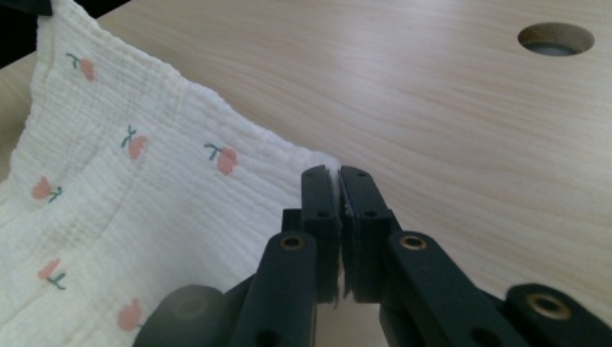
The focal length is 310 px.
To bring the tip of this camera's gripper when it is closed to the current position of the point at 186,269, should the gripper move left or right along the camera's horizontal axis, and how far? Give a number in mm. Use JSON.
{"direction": "left", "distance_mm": 73}

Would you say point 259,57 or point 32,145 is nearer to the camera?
point 32,145

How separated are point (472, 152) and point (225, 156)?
0.15 meters

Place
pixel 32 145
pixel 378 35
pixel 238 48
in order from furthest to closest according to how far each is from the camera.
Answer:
pixel 238 48 → pixel 378 35 → pixel 32 145

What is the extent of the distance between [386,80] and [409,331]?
0.22m

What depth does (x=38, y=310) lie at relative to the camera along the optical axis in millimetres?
170

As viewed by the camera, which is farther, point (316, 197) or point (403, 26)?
point (403, 26)

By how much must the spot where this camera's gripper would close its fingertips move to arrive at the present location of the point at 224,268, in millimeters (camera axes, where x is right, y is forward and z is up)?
(-50, 48, -42)

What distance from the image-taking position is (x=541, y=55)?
236 millimetres

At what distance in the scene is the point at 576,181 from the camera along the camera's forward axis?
6.65 inches

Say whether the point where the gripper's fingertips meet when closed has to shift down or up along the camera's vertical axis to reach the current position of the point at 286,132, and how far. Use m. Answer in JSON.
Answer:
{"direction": "up", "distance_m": 0.037}

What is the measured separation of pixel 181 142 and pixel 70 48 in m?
0.12

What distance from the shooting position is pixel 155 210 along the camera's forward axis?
0.19 metres

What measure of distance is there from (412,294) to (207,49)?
0.35m

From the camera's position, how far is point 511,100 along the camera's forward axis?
0.21 metres

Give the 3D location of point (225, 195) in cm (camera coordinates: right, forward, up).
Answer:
(-4.4, 17.3, -1.3)

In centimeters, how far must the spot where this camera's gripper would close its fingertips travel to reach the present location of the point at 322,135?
11.9

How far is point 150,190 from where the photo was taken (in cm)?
19.6

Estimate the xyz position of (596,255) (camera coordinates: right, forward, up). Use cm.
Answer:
(13.5, 14.4, -3.8)

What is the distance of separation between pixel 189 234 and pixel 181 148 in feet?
0.17

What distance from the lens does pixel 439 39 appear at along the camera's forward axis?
0.27 meters

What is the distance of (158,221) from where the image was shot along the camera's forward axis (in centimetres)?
18.7

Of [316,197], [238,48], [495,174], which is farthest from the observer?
[238,48]

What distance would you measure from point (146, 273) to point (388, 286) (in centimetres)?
15.0

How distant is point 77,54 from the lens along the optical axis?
217mm

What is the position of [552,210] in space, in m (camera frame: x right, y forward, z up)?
(0.128, 0.161, -0.019)

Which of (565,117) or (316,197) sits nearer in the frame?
(316,197)
